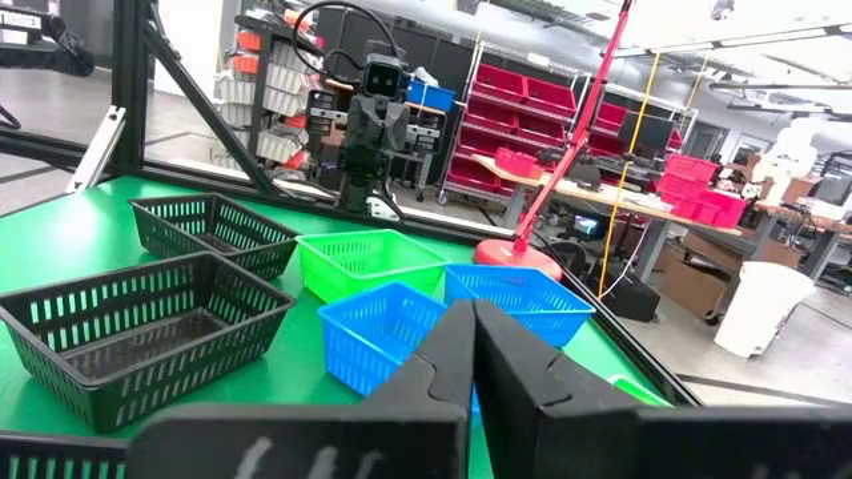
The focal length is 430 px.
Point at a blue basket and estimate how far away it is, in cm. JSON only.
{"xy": [522, 290], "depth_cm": 57.3}
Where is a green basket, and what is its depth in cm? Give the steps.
Position in the image: (360, 260)
Opposite edges: (303, 269), (446, 259)
Span in the image = √((446 - 303)² + (269 - 259)²) = 143 px
Actual span ≈ 16.6 cm
Distance from the camera = focal length · actual span / span in the image = 430 · 16.6 / 143 = 49.9 cm
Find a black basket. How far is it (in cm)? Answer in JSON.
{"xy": [128, 334], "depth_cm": 33.3}
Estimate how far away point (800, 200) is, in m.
3.06
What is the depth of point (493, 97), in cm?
419.8
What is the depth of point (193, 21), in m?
3.86
